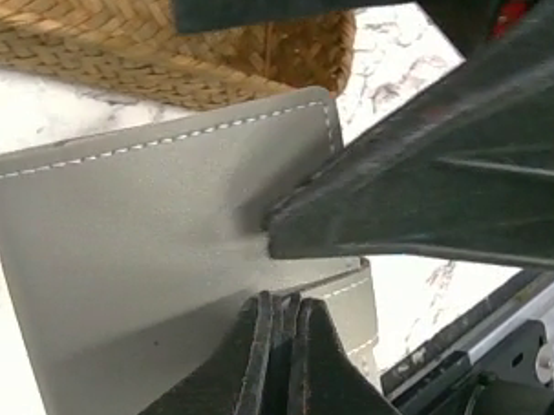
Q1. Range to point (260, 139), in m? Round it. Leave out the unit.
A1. 0.15

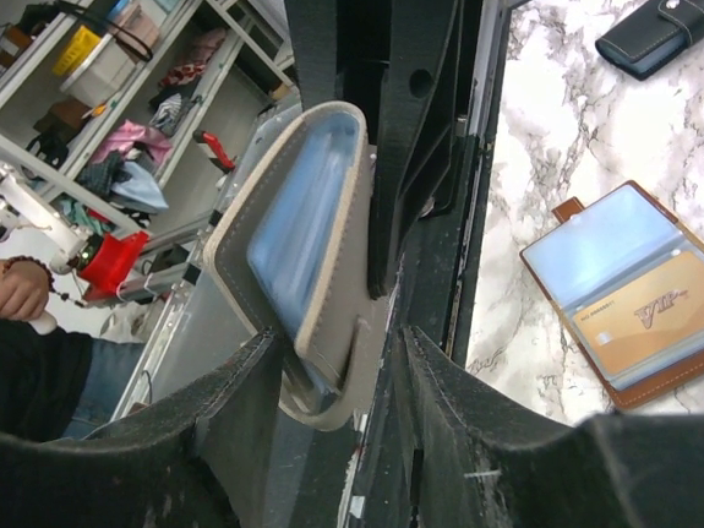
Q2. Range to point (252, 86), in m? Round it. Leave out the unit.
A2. 2.90

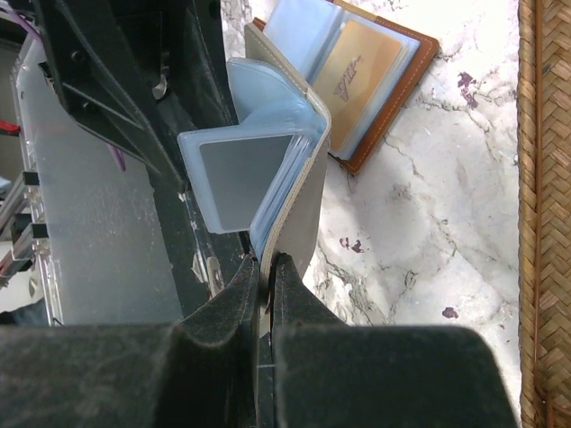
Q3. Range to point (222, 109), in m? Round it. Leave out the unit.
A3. 0.19

